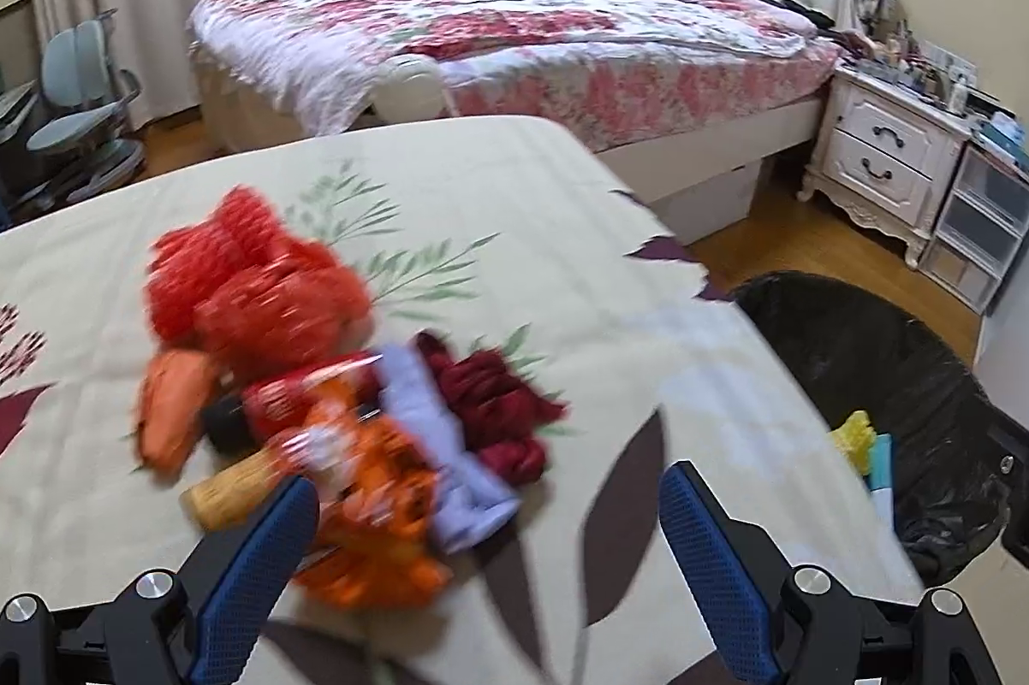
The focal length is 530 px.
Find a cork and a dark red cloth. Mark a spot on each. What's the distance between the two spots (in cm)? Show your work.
Cork: at (232, 492), depth ≈ 14.1 cm
Dark red cloth: at (497, 406), depth ≈ 17.2 cm
Offset across the image ≈ 8.4 cm
Depth offset = 17.2 - 14.1 = 3.1 cm
Total distance = sqrt(offset across the image^2 + depth offset^2) = sqrt(8.4^2 + 3.1^2) = 9.0 cm
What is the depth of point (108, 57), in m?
1.62
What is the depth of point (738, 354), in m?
0.22
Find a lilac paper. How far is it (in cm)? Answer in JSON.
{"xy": [455, 449], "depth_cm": 16.1}
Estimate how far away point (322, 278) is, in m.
0.20
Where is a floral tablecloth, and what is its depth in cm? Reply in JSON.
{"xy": [52, 295], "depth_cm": 25.3}
